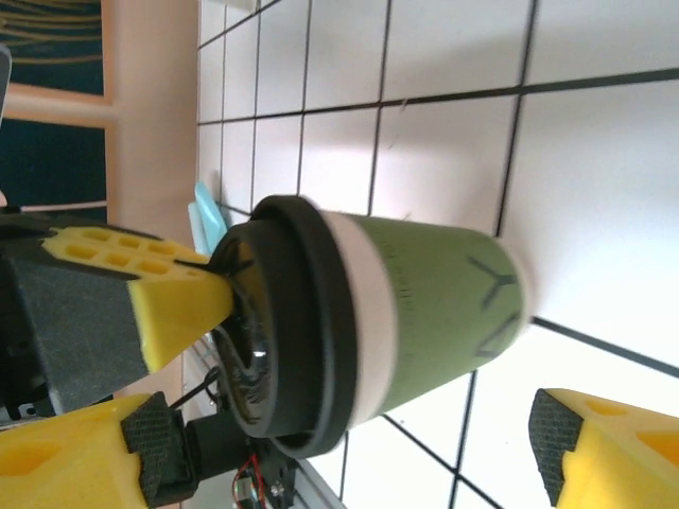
**Question:** Are my finger tips less than 2 centimeters off from the black lid at column 291, row 323? (yes/no)
**Answer:** no

